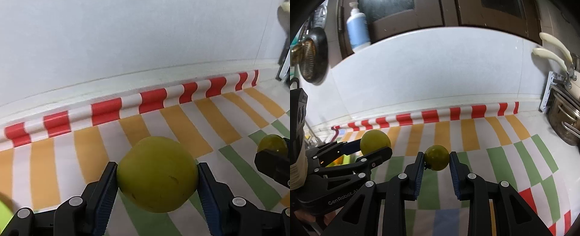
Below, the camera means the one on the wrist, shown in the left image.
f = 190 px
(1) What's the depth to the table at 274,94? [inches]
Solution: Roughly 14.3 in.
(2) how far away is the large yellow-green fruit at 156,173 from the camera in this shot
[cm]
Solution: The camera is 9.2 cm from the large yellow-green fruit at 156,173.
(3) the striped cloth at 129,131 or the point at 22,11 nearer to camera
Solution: The point at 22,11 is in front.
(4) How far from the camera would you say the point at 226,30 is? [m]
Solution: Depth: 0.290 m.
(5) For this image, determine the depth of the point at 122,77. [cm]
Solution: The camera is 27.2 cm from the point at 122,77.
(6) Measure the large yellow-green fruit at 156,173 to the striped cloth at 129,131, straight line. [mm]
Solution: Straight line: 180 mm.
